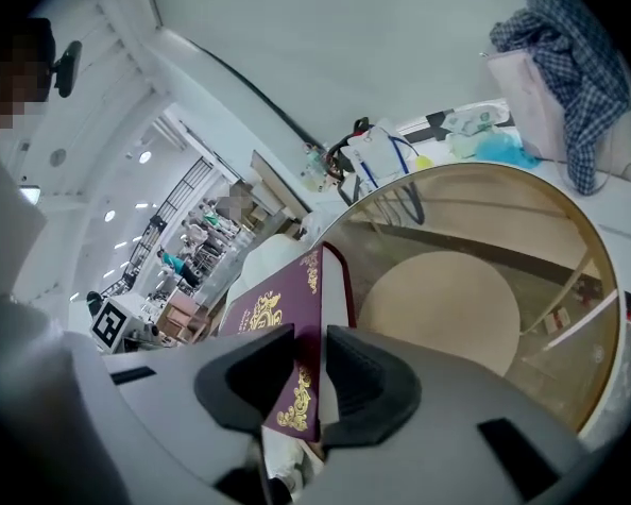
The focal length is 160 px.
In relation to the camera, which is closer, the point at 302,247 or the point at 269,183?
the point at 302,247

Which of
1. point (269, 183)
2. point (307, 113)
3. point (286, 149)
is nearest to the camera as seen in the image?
point (307, 113)

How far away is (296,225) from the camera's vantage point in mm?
2075

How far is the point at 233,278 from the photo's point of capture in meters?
2.158

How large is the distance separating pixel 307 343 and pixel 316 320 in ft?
0.058

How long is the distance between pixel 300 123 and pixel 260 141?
12.82 inches

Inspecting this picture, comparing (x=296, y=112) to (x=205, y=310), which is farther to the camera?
(x=205, y=310)

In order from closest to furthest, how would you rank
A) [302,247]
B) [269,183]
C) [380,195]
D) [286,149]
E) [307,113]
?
[380,195]
[302,247]
[307,113]
[286,149]
[269,183]

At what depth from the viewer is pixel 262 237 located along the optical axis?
2336 millimetres

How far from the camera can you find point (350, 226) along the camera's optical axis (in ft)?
1.615

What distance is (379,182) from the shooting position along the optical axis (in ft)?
1.970

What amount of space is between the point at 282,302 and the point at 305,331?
3.7 centimetres

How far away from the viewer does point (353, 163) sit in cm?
62.5

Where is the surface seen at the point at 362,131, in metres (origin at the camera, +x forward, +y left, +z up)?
(0.575, -0.206, 0.520)

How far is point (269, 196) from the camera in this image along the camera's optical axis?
2.313 metres

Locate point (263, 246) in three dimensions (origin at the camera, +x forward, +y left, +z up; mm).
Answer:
(870, 288, 35)

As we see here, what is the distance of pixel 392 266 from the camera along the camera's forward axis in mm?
548

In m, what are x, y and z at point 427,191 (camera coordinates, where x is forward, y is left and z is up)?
(0.421, -0.349, 0.185)

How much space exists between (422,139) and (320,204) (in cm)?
91.0

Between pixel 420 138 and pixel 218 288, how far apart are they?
297.4cm

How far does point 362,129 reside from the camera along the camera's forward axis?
0.575 meters

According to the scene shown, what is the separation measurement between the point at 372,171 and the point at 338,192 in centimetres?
35.4

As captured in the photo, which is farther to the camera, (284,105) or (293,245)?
(284,105)
